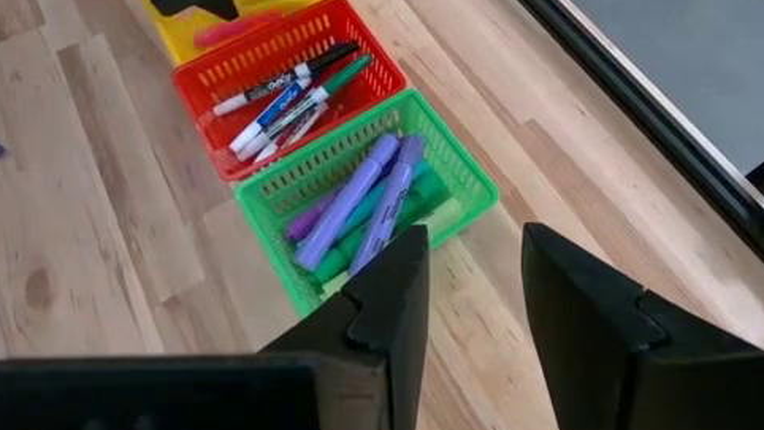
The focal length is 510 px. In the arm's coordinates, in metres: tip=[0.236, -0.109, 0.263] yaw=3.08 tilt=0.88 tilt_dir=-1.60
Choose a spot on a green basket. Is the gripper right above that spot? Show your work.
Green basket: at (282, 189)
Where the gripper would land: (463, 382)
Offset right in the picture ≈ -0.129 m
Offset up in the picture ≈ 0.126 m
Picture right, in the arm's axes = (cos(yaw), sin(yaw)) = (cos(3.08), sin(3.08)) = (-0.998, 0.062)
Picture up, in the arm's axes = (-sin(yaw), cos(yaw)) = (-0.062, -0.998)
Move = offset right × picture right + offset up × picture up = -0.129 × (-0.998, 0.062) + 0.126 × (-0.062, -0.998) = (0.121, -0.134) m
Target = tip + move = (0.236, -0.109) + (0.121, -0.134) = (0.357, -0.243) m
Length of the move = √(0.121² + (-0.134)²) = 0.181 m
Lined up (within 0.02 m)? 0.181 ≥ 0.02, so no
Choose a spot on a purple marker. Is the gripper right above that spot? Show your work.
Purple marker: at (314, 248)
Where the gripper would land: (463, 382)
Offset right in the picture ≈ -0.100 m
Offset up in the picture ≈ 0.082 m
Picture right, in the arm's axes = (cos(yaw), sin(yaw)) = (cos(3.08), sin(3.08)) = (-0.998, 0.062)
Picture up, in the arm's axes = (-sin(yaw), cos(yaw)) = (-0.062, -0.998)
Move = offset right × picture right + offset up × picture up = -0.100 × (-0.998, 0.062) + 0.082 × (-0.062, -0.998) = (0.095, -0.088) m
Target = tip + move = (0.236, -0.109) + (0.095, -0.088) = (0.331, -0.197) m
Length of the move = √(0.095² + (-0.088)²) = 0.129 m
Lined up (within 0.02 m)? 0.129 ≥ 0.02, so no
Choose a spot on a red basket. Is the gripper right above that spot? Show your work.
Red basket: at (240, 65)
Where the gripper would land: (463, 382)
Offset right in the picture ≈ -0.180 m
Offset up in the picture ≈ 0.237 m
Picture right, in the arm's axes = (cos(yaw), sin(yaw)) = (cos(3.08), sin(3.08)) = (-0.998, 0.062)
Picture up, in the arm's axes = (-sin(yaw), cos(yaw)) = (-0.062, -0.998)
Move = offset right × picture right + offset up × picture up = -0.180 × (-0.998, 0.062) + 0.237 × (-0.062, -0.998) = (0.165, -0.248) m
Target = tip + move = (0.236, -0.109) + (0.165, -0.248) = (0.401, -0.357) m
Length of the move = √(0.165² + (-0.248)²) = 0.298 m
Lined up (within 0.02 m)? 0.298 ≥ 0.02, so no
